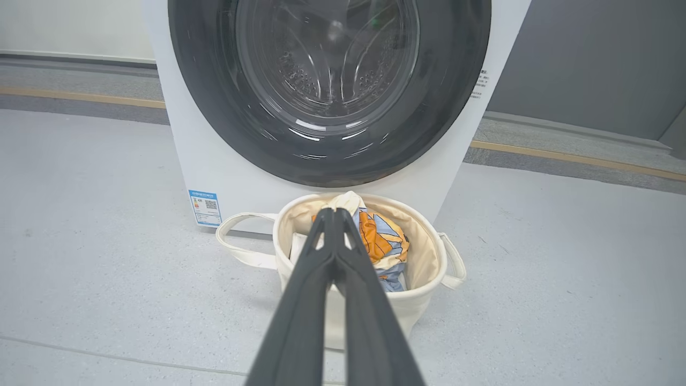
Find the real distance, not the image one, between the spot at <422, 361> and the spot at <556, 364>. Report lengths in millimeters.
330
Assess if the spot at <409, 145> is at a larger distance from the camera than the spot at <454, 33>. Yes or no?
Yes
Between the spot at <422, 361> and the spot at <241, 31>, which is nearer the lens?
spot at <241, 31>
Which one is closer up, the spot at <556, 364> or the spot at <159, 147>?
spot at <556, 364>
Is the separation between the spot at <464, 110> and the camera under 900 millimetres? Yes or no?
Yes
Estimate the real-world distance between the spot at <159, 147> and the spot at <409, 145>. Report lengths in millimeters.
1139
